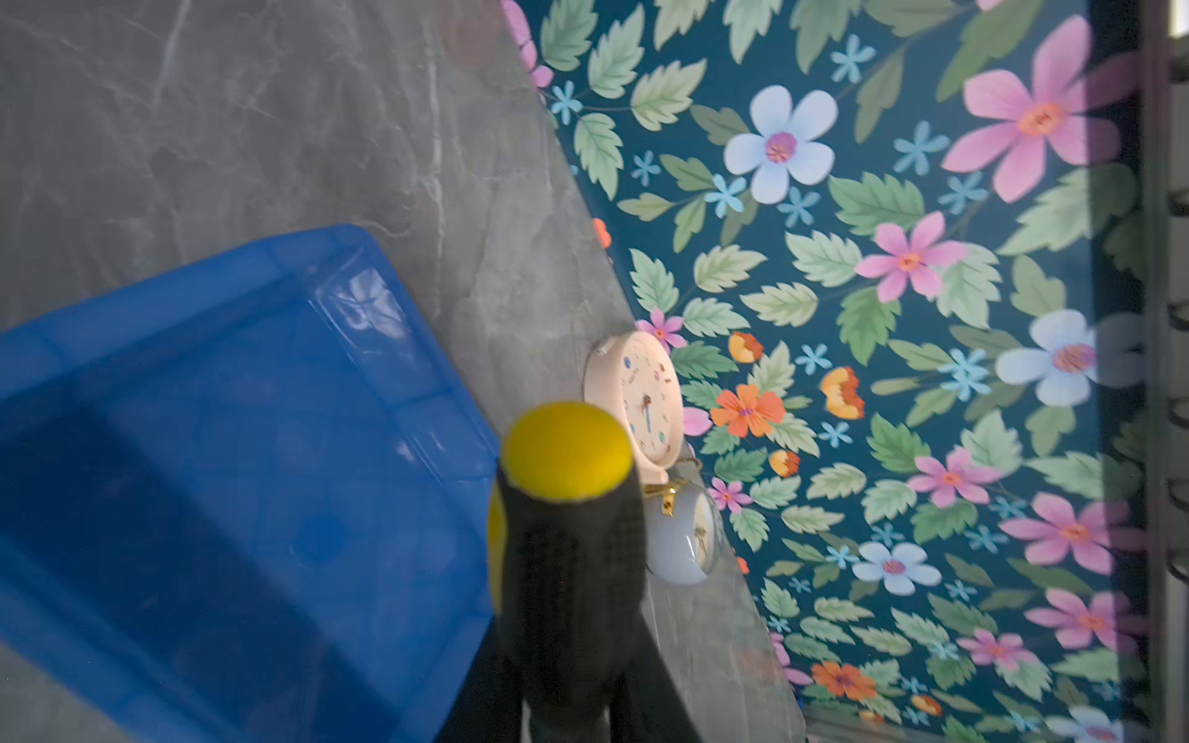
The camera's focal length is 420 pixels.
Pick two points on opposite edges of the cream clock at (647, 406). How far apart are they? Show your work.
Real size ≈ 13.2 cm
Endpoints: (603, 343), (679, 452)
Apparent size = sqrt((679 - 603)^2 + (452 - 343)^2) = 133 px
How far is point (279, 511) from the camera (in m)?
0.172
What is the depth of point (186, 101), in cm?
17.7
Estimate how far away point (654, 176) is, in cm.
42.3
